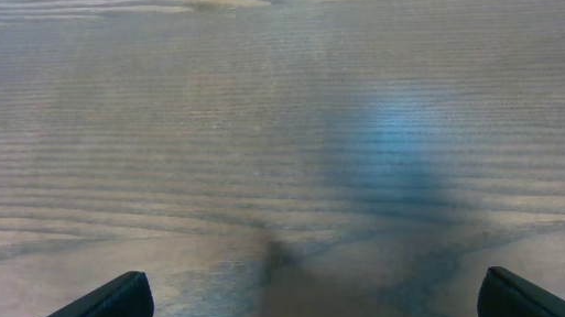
Looking at this photo, what's the depth of point column 299, row 219? Measure in centimeters. A rough figure will do.

19

Looking at this photo, what's the depth of point column 535, row 108? Measure in centimeters. A rough figure will do.

20

Looking at this photo, what's the depth of point column 95, row 308? Measure in centimeters. A rough figure will do.

8

Looking at this photo, what's the depth of point column 268, row 164? Measure in centimeters. A rough figure will do.

21

Looking at this photo, what's the depth of point column 192, row 164? Measure in centimeters. A rough figure will do.

21

